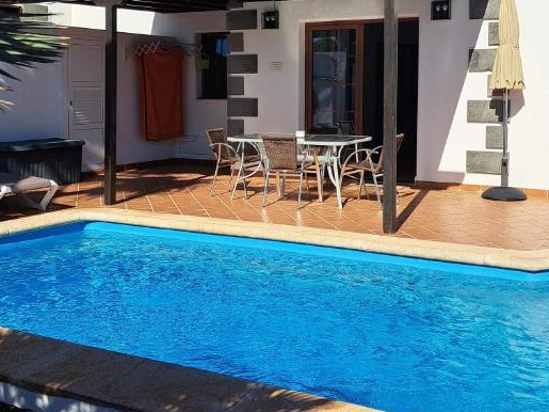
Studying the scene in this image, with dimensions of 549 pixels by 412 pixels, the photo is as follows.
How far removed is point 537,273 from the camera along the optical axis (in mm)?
6185

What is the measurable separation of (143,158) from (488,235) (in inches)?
297

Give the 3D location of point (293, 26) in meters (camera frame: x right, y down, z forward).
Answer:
(0.28, -2.66, 11.37)

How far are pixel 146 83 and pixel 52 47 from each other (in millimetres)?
11122

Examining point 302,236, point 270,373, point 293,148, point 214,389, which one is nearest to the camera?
point 214,389

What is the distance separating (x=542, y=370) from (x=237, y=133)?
315 inches

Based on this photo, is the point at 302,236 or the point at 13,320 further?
the point at 302,236

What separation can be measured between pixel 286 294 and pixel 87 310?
1487 mm

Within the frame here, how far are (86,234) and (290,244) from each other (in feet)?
7.95

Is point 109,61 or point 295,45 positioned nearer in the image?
point 109,61

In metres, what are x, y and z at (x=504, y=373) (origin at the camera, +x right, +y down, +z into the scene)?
(1.34, 0.96, 4.61)

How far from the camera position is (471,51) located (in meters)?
9.81

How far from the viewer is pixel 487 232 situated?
24.3ft

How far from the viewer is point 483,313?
18.3 ft

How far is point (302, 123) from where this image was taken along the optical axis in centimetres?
1156

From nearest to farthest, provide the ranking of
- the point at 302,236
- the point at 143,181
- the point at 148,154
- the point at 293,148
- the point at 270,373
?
the point at 270,373, the point at 302,236, the point at 293,148, the point at 143,181, the point at 148,154

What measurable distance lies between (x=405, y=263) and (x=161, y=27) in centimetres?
778

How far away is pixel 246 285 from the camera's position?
6309 millimetres

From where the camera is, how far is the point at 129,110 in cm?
1287

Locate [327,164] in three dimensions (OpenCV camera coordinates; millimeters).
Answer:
(682, -530, 9942)

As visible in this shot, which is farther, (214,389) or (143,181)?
(143,181)

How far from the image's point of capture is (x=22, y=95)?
432 inches

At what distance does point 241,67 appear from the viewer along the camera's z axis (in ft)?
39.2
